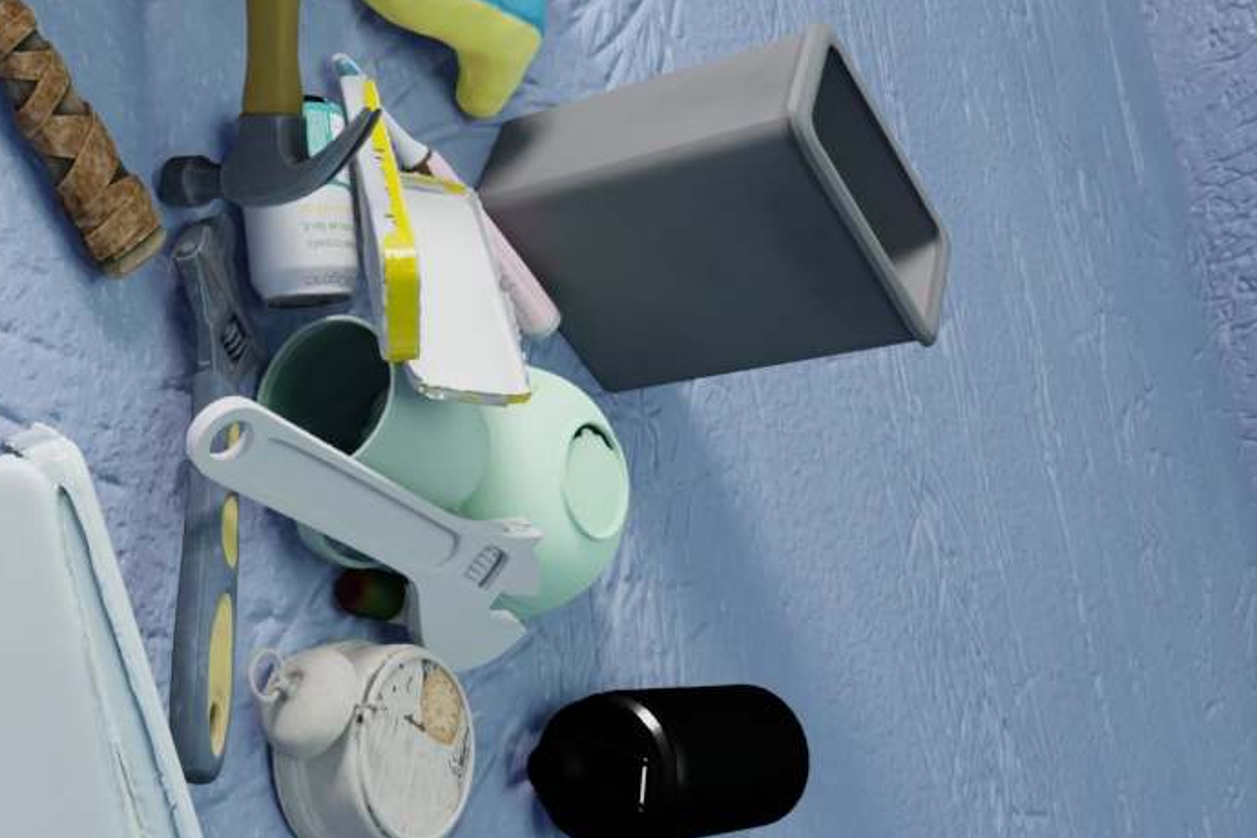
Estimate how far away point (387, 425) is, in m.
0.790
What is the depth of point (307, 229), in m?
0.812
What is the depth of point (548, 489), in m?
0.899
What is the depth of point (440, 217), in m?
0.809
